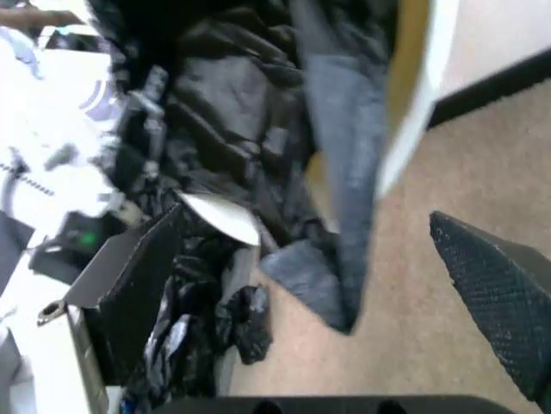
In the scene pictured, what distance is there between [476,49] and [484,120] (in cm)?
12.0

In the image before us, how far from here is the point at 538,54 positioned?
0.497m

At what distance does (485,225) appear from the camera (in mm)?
504

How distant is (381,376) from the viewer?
52.6cm

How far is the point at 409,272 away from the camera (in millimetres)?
566

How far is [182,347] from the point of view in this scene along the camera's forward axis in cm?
77.3

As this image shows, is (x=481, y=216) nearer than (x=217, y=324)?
Yes

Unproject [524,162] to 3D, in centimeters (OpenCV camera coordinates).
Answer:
(45.9, -6.1, 49.8)

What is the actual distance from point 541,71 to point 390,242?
0.358 metres

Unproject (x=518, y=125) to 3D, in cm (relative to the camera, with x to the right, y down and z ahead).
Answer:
(47.4, -11.8, 52.7)

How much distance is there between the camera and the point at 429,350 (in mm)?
489

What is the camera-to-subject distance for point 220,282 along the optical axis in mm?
920

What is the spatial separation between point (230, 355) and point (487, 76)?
808 millimetres

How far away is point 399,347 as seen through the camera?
52.4 centimetres

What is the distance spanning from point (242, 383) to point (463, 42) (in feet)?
2.547

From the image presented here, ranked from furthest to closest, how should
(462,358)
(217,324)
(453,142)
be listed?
(217,324) → (453,142) → (462,358)

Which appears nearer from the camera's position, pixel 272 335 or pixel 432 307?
pixel 432 307

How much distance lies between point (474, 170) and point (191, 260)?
2.494 feet

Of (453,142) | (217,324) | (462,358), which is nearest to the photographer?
(462,358)

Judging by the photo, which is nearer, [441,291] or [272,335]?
[441,291]

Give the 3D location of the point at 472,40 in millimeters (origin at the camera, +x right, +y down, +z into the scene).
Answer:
(369, -229, 506)

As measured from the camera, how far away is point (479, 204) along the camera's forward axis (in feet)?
1.718

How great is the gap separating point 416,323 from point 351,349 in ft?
0.449
